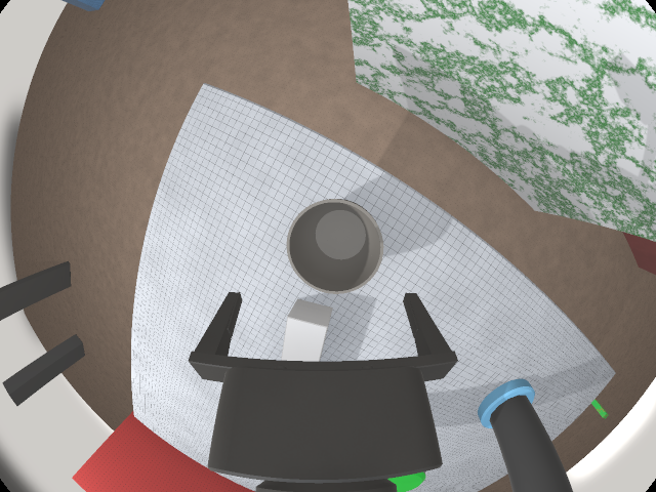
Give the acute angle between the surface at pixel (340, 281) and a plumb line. 5°
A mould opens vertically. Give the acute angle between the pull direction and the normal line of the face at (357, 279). 86°
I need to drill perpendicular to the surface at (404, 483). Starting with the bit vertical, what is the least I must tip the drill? 0°
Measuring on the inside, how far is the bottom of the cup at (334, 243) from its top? 0.050 m
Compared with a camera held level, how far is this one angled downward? 75°
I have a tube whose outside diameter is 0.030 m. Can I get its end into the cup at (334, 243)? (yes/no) Yes
